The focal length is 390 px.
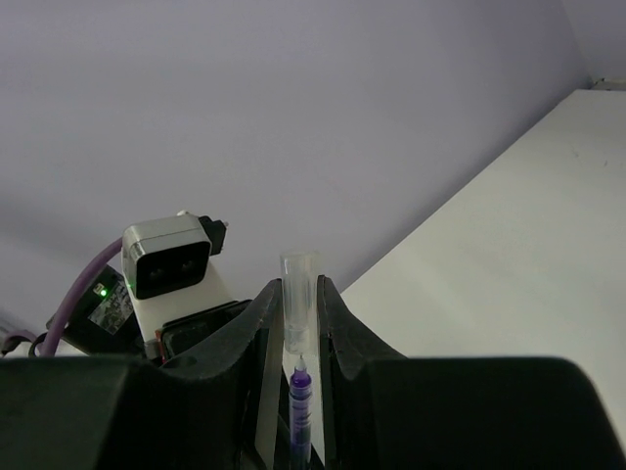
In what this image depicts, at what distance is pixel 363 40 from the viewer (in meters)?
0.592

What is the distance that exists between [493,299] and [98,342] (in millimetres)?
434

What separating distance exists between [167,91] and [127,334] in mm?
420

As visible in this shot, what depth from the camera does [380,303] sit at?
625mm

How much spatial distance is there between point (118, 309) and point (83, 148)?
1.357 feet

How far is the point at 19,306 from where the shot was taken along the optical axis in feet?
2.108

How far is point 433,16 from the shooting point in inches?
23.53

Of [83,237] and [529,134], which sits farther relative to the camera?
[529,134]

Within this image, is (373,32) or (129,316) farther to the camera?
(373,32)

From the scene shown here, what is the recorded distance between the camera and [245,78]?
0.580m

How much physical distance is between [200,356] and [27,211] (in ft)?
2.168

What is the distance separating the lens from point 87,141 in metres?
0.564

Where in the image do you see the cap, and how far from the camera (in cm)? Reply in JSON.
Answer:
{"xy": [299, 284], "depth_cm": 15.0}

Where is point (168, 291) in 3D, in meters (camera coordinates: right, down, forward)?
(-0.086, 0.031, 0.227)

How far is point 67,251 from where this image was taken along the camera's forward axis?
0.623 metres

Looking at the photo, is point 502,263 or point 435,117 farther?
point 435,117

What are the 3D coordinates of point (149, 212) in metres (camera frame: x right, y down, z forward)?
(-0.268, -0.040, 0.623)

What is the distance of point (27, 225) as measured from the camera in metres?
0.593
